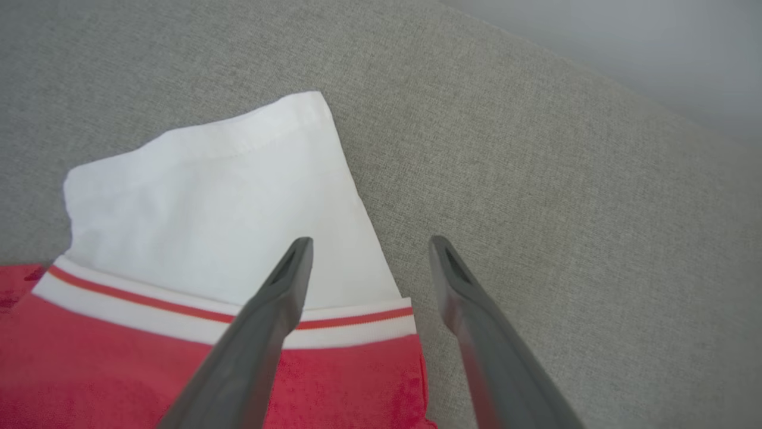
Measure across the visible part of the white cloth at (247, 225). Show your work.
Physical size ≈ 13.6 cm
Endpoints: (97, 270), (356, 193)
Apparent size = √((356 − 97)² + (270 − 193)²) = 270 px
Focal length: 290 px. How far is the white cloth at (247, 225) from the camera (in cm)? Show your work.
Distance from the camera = focal length × physical size / apparent size = 290 × 13.6 / 270 = 14.6 cm
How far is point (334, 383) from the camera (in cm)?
14.1
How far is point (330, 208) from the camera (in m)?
0.15
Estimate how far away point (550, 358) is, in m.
0.15
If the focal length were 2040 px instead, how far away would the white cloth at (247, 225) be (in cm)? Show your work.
Distance from the camera = focal length × physical size / apparent size = 2040 × 13.6 / 270 = 102.8 cm
